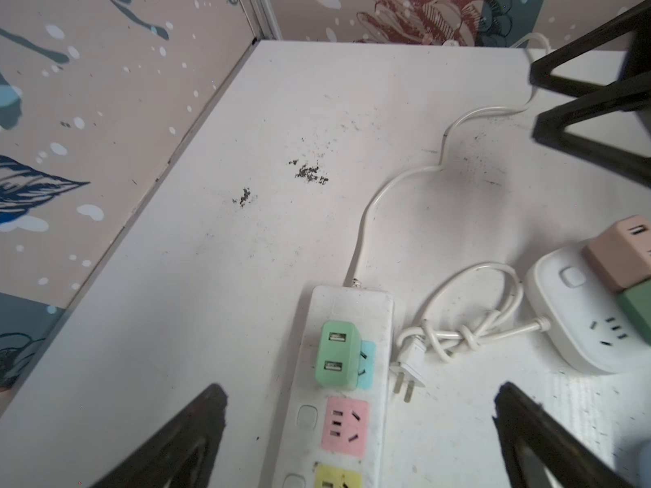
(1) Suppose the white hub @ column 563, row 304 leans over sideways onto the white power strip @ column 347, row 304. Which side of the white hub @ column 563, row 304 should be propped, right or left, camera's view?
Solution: Left.
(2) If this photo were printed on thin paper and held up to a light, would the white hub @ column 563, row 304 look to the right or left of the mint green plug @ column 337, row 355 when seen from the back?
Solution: Left.
